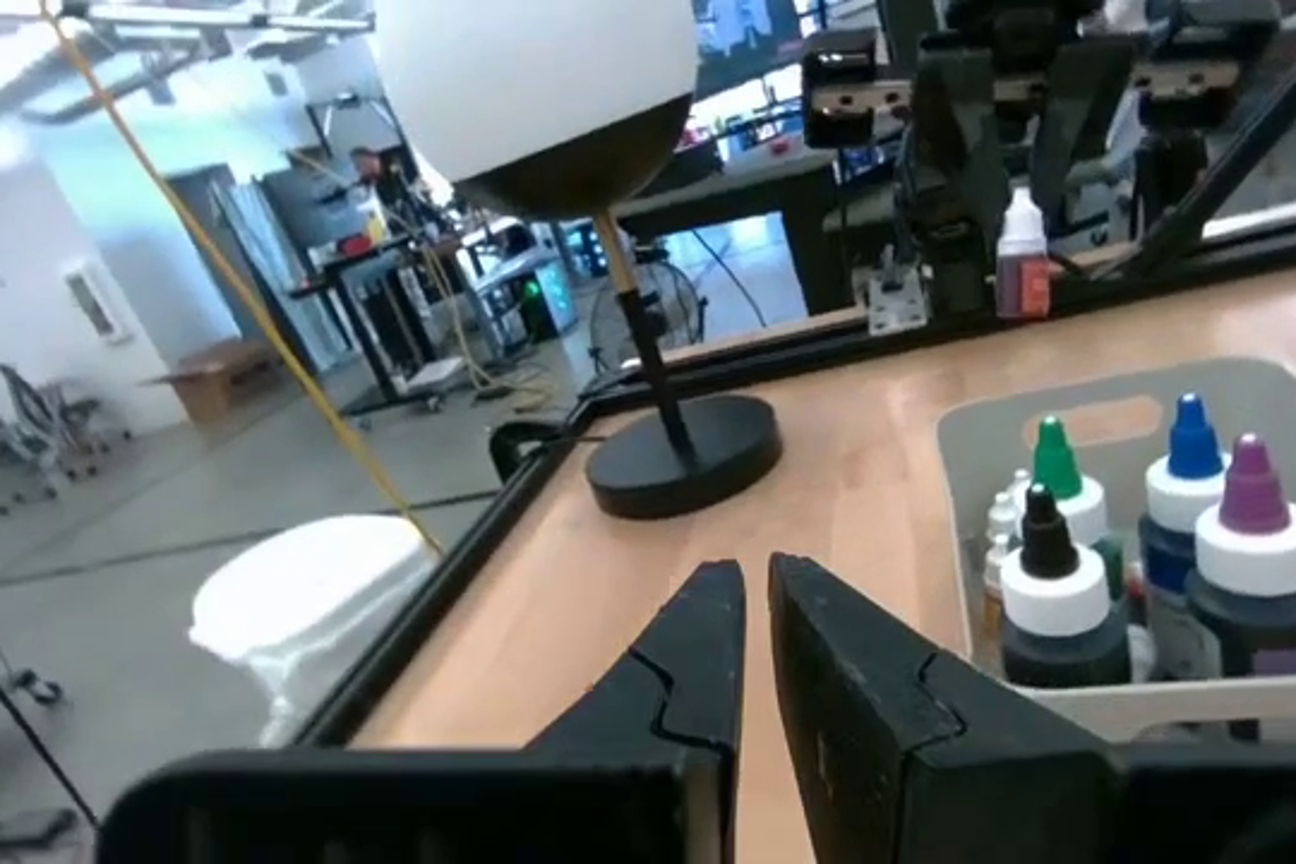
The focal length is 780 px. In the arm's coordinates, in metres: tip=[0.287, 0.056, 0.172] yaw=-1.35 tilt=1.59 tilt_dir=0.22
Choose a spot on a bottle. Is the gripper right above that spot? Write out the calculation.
Bottle: pixel (1066, 622)
Where the gripper would land: below the image
Gap right in the image ≈ 0.076 m
Gap up in the image ≈ 0.094 m
Image right, in the arm's axes = (cos(yaw), sin(yaw)) = (cos(-1.35), sin(-1.35)) = (0.219, -0.976)
Image up, in the arm's axes = (-sin(yaw), cos(yaw)) = (0.976, 0.219)
Move = gap right * image right + gap up * image up = 0.076 * (0.219, -0.976) + 0.094 * (0.976, 0.219) = (0.108, -0.054) m
New position = tip + move = (0.287, 0.056) + (0.108, -0.054) = (0.395, 0.002) m
Distance to move = sqrt(0.108^2 + (-0.054)^2) = 0.121 m
Lined up (within 0.02 m)? 0.121 >= 0.02, so no
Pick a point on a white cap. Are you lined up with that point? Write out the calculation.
White cap: pixel (1258, 565)
Where the gripper would land: below the image
Gap right in the image ≈ 0.126 m
Gap up in the image ≈ 0.087 m
Image right, in the arm's axes = (cos(yaw), sin(yaw)) = (cos(-1.35), sin(-1.35)) = (0.219, -0.976)
Image up, in the arm's axes = (-sin(yaw), cos(yaw)) = (0.976, 0.219)
Move = gap right * image right + gap up * image up = 0.126 * (0.219, -0.976) + 0.087 * (0.976, 0.219) = (0.113, -0.104) m
New position = tip + move = (0.287, 0.056) + (0.113, -0.104) = (0.400, -0.048) m
Distance to move = sqrt(0.113^2 + (-0.104)^2) = 0.154 m
Lined up (within 0.02 m)? 0.154 >= 0.02, so no
